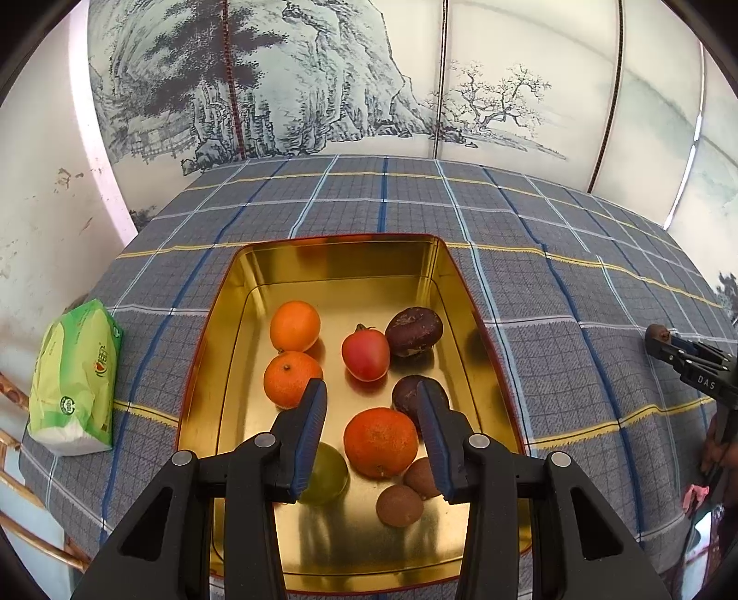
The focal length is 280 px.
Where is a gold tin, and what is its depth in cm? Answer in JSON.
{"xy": [231, 369], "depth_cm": 19.5}
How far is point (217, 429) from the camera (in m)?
0.16
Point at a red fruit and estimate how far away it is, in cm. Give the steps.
Position in the image: (366, 354)
Edges: (348, 336), (386, 372)
Span in pixels = √((386 - 348)² + (372 - 336)²) = 52 px
Real span ≈ 3.5 cm
Depth = focal length · real span / span in pixels = 280 · 3.5 / 52 = 18.8 cm
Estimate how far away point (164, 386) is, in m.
0.18
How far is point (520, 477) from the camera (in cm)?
6.1
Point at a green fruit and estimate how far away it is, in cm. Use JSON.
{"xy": [330, 471], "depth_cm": 12.7}
